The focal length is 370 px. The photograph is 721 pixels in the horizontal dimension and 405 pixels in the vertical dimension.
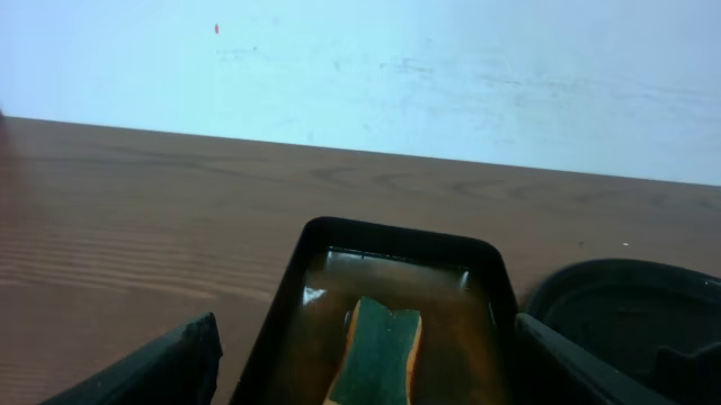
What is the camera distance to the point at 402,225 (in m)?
0.439

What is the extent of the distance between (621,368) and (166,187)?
50.5cm

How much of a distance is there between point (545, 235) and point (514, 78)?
0.244 m

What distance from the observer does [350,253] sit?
373 mm

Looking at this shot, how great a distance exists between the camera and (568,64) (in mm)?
530

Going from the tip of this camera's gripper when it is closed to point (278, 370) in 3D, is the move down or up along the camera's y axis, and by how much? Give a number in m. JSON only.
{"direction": "down", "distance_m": 0.084}

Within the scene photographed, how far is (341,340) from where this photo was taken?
0.935 feet

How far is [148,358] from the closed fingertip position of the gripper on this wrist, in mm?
48

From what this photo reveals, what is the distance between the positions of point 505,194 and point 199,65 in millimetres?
488

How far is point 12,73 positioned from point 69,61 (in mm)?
94

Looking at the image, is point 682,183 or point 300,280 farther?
point 682,183

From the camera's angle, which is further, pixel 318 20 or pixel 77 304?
pixel 318 20

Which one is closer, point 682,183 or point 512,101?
point 512,101

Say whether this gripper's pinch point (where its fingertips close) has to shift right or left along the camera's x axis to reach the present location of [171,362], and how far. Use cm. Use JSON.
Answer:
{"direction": "left", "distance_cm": 3.8}

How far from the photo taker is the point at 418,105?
1.844 feet

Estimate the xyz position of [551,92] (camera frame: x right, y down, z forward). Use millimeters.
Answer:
(285, -169, 554)

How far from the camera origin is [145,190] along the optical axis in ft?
1.444

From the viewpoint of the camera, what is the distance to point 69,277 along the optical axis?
1.024ft

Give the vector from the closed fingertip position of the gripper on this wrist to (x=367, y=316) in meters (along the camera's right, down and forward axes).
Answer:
(0.004, 0.050, 0.176)

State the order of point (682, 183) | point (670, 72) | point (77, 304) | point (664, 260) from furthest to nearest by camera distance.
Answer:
1. point (682, 183)
2. point (670, 72)
3. point (664, 260)
4. point (77, 304)

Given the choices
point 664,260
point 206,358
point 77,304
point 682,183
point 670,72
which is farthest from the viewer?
point 682,183

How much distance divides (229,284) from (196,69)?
365 mm

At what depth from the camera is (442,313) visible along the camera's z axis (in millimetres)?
321

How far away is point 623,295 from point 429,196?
24.5 centimetres

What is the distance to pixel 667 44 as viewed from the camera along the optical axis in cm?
50.9

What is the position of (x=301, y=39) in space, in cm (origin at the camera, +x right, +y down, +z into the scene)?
(-8.8, -22.9, 51.0)

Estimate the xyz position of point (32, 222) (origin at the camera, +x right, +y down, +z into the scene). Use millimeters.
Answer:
(-338, 19, 369)
